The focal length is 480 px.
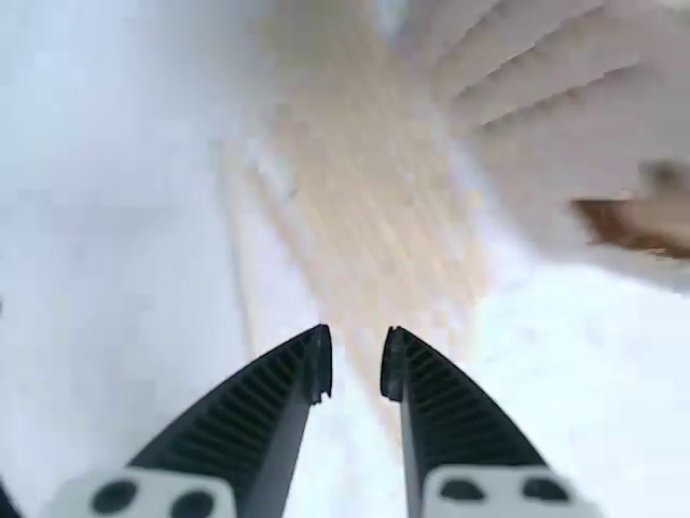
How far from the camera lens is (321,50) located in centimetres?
25.5

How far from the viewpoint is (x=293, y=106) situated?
255 mm

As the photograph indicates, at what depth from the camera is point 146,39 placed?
0.794ft

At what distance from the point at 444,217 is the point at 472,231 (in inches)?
0.69

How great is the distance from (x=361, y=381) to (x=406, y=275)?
63 mm

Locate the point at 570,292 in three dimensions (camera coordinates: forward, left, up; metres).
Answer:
(0.273, -0.121, -0.019)

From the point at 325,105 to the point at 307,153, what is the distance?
0.089ft

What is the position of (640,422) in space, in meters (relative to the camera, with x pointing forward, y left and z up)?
(0.287, -0.169, -0.096)

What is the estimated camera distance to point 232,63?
0.250 m

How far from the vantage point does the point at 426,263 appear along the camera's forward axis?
268 mm

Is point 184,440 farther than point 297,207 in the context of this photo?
No

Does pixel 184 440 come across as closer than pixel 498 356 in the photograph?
Yes

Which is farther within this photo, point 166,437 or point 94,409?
point 94,409

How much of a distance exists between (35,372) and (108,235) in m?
0.078

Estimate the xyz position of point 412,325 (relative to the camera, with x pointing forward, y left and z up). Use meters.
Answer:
(0.268, -0.032, -0.036)

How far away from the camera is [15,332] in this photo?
0.241 m

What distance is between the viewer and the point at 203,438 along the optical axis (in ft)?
0.290

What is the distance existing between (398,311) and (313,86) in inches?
5.05

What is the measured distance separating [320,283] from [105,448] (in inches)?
5.45

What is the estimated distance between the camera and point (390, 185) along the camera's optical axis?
26.4 cm

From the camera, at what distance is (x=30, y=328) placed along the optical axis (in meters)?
0.240
